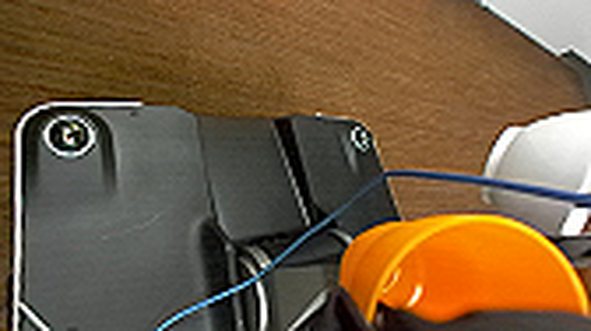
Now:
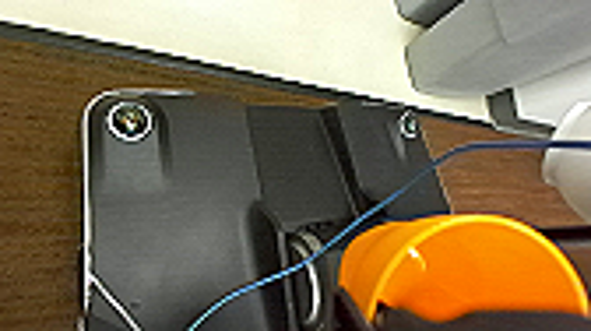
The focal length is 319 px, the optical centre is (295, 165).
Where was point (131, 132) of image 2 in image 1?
[71, 147]
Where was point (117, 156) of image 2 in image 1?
[54, 173]
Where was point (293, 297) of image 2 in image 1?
[243, 315]
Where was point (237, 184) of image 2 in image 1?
[186, 200]
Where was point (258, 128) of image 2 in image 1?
[211, 141]
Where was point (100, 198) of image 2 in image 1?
[33, 219]
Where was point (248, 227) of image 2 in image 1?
[197, 244]
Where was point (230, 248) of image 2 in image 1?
[177, 266]
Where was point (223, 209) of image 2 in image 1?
[171, 226]
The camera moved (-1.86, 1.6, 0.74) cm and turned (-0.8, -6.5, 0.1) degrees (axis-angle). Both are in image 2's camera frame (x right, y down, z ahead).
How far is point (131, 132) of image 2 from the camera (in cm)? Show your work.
Match in image 1: (71, 147)
Lens distortion: small
Without the rotation = (71, 147) rotated by (0.8, 6.5, -0.1) degrees = (121, 144)
Disparity in y = 144 - 132 = 12 px
Pixels from centre = 144 - 165 = -21 px
Depth = (focal length · move down - pixels from centre · move ahead) / disparity = (319 · 1.6 - (-21) · 0.74) / 12 = (510.4 - (-15.54)) / 12 = 525.94 / 12 = 43.8 cm
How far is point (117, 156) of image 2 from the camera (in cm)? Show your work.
Match in image 1: (54, 173)
Lens distortion: small
Without the rotation = (54, 173) rotated by (0.8, 6.5, -0.1) degrees = (107, 168)
Disparity in y = 168 - 156 = 12 px
Pixels from centre = 168 - 165 = 3 px
Depth = (focal length · move down - pixels from centre · move ahead) / disparity = (319 · 1.6 - 3 · 0.74) / 12 = (510.4 - 2.22) / 12 = 508.18 / 12 = 42.3 cm
